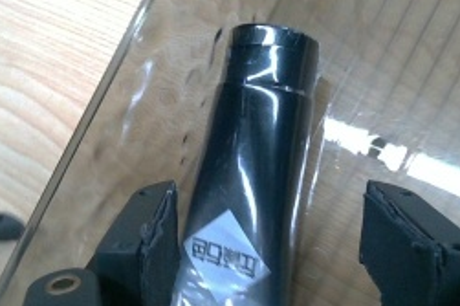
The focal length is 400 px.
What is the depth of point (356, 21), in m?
0.177
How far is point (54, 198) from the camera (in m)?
0.129
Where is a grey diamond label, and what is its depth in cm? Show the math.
Position in the image: (220, 253)
Endpoints: (205, 227), (245, 288)
Size in the image = sqrt((245 - 205)^2 + (288 - 227)^2) = 73 px
Physical size: about 2.6 cm
Depth = focal length * physical size / size in the image = 400 * 2.6 / 73 = 14.2 cm
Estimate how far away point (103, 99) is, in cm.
12.7
